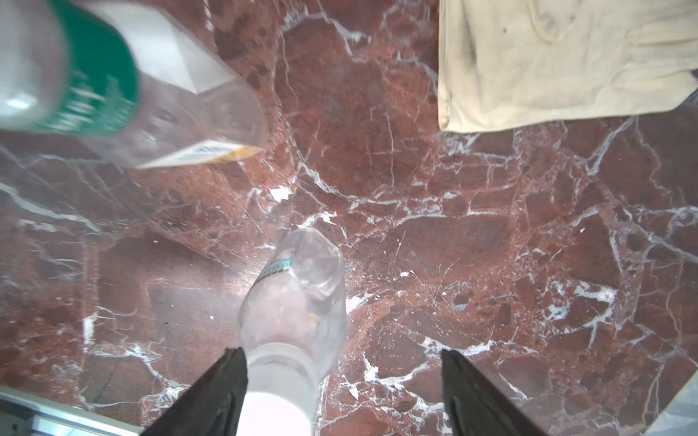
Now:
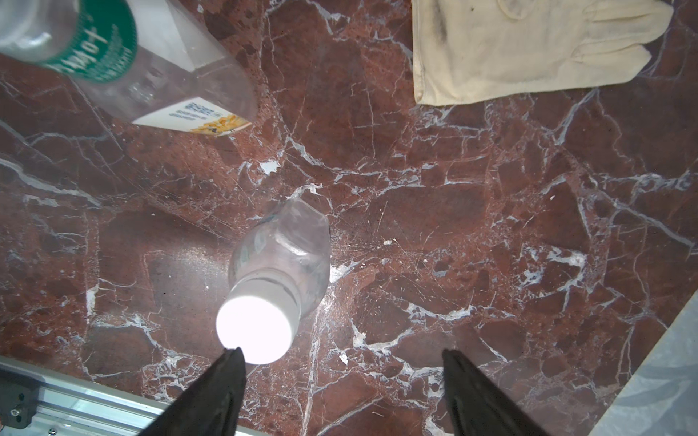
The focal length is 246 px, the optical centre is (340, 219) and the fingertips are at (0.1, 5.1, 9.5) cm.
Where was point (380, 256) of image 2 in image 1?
[395, 288]
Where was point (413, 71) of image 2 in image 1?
[438, 95]
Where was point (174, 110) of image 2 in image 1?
[183, 154]
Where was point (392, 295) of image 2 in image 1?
[408, 329]
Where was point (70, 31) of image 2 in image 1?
[56, 91]
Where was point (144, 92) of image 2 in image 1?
[149, 137]
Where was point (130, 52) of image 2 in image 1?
[132, 103]
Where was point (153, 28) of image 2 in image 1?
[156, 56]
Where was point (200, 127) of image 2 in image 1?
[209, 160]
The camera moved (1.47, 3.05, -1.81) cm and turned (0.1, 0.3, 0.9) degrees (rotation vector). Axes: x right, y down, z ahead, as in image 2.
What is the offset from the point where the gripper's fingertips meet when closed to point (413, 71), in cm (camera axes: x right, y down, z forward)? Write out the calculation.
Same point in image 1: (438, 95)
Lens distortion: small, but non-square pixels can throw off triangulation
Estimated depth ≈ 24.9 cm
Right of the camera ≈ 7.4 cm
Down from the camera ≈ -14.1 cm
From the fingertips = (right, down, depth) - fingertips = (7.4, -14.1, 24.9) - (0.1, 5.1, 9.5) = (7.3, -19.2, 15.4) cm
Would the fingertips close on that exact spot? no
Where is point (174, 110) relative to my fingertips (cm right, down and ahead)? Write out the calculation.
Same point in image 1: (183, 154)
Lens distortion: small
Without the rotation = (183, 154) rotated by (-0.1, -0.3, -0.9) degrees = (180, 157)
Disparity in y = 157 - 110 = 47 px
Pixels from centre = 157 - 219 = -62 px
Depth = (focal length · move down - pixels from centre · move ahead) / disparity = (246 · 3.05 - (-62) · (-1.81)) / 47 = (750.3 - 112.22) / 47 = 638.08 / 47 = 13.6 cm
Right of the camera ≈ -9.2 cm
Down from the camera ≈ -5.7 cm
From the fingertips = (right, down, depth) - fingertips = (-9.2, -5.7, 13.6) - (0.1, 5.1, 9.5) = (-9.3, -10.8, 4.1) cm
Would the fingertips close on that exact spot? no
